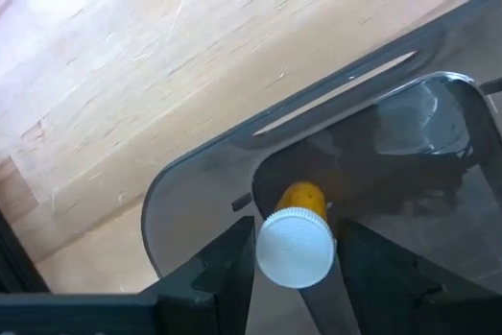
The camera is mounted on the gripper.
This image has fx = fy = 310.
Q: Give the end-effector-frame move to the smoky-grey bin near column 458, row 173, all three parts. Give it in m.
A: Right by 0.080 m / up by 0.006 m / forward by 0.043 m
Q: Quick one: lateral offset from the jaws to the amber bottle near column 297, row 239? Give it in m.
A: Left by 0.001 m
